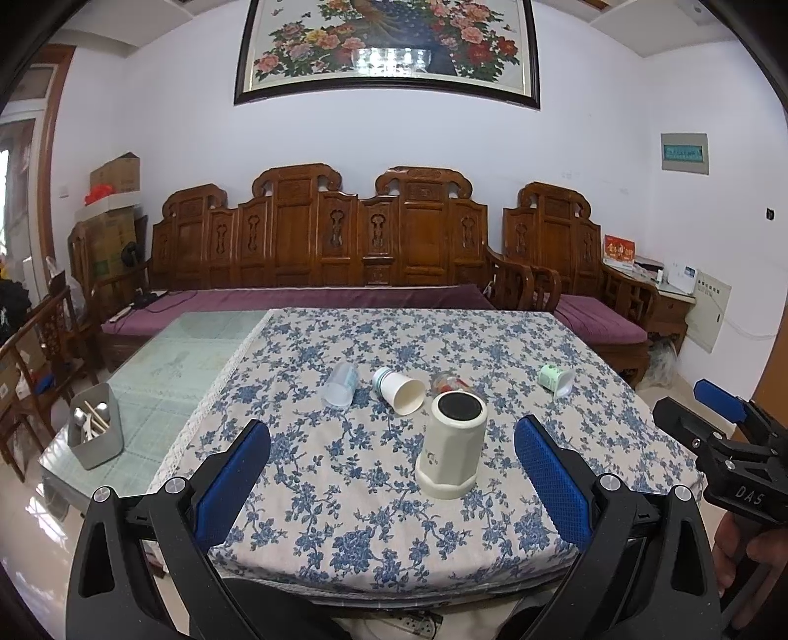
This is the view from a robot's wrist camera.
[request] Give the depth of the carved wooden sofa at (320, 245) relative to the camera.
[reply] approx. 156cm
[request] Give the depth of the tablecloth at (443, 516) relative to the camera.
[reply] approx. 34cm
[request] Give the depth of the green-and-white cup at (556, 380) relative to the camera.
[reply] approx. 55cm
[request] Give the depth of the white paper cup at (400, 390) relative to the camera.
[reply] approx. 51cm
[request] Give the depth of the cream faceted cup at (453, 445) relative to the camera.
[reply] approx. 33cm
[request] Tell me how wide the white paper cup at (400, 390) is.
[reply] approx. 6cm
